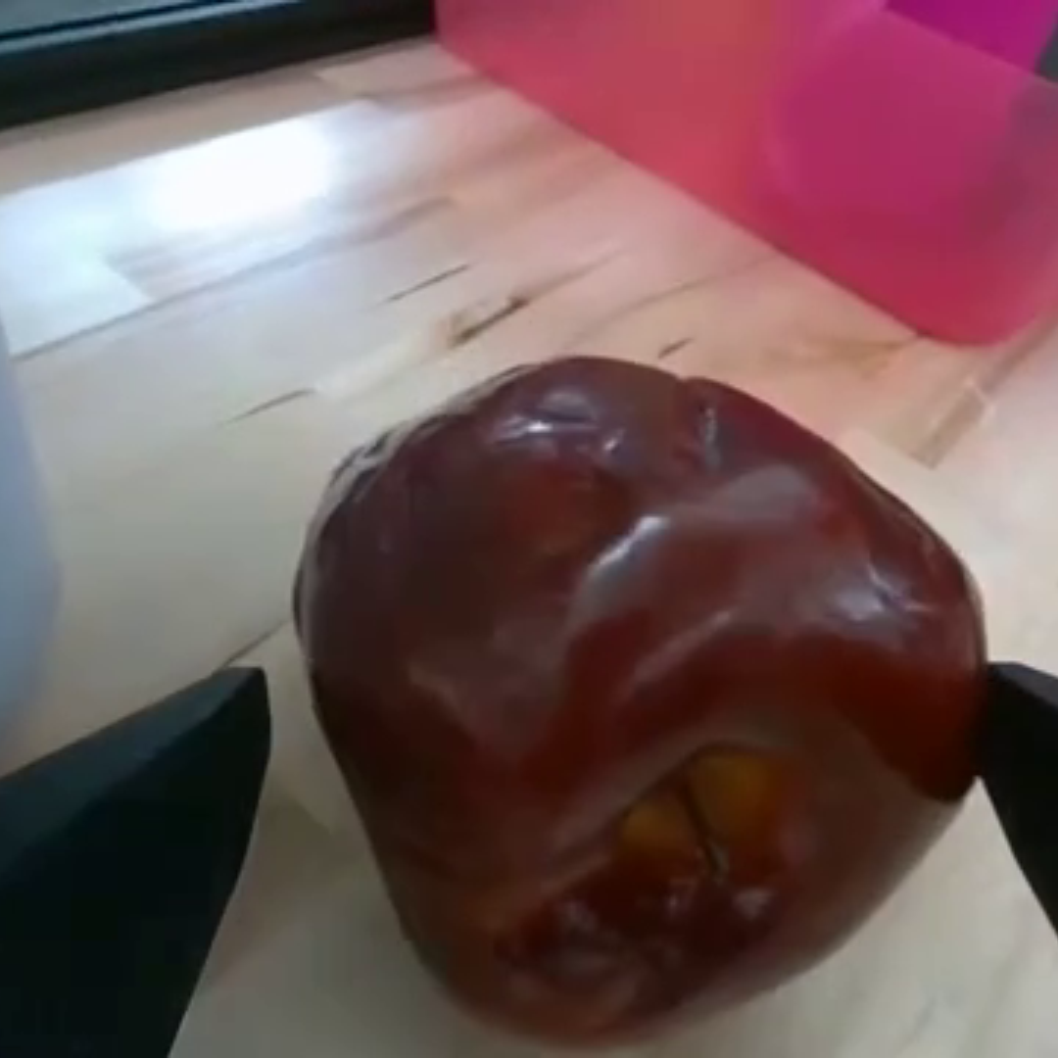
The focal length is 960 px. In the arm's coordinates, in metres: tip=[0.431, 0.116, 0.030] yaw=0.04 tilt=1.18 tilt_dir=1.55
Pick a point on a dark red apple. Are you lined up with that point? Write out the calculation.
Dark red apple: pixel (648, 692)
Spot straight below the gripper: (634, 704)
Error right in the picture ~ -0.004 m
Error up in the picture ~ -0.017 m
Picture right, in the arm's axes = (cos(yaw), sin(yaw)) = (cos(0.04), sin(0.04)) = (0.999, 0.040)
Picture up, in the arm's axes = (-sin(yaw), cos(yaw)) = (-0.040, 0.999)
Move = error right * picture right + error up * picture up = -0.004 * (0.999, 0.040) + (-0.017) * (-0.040, 0.999) = (-0.003, -0.017) m
Goal = tip + move = (0.431, 0.116) + (-0.003, -0.017) = (0.428, 0.099) m
Length of the move = sqrt((-0.003)**2 + (-0.017)**2) = 0.017 m
Lined up (within 0.02 m)? 0.017 < 0.02, so yes
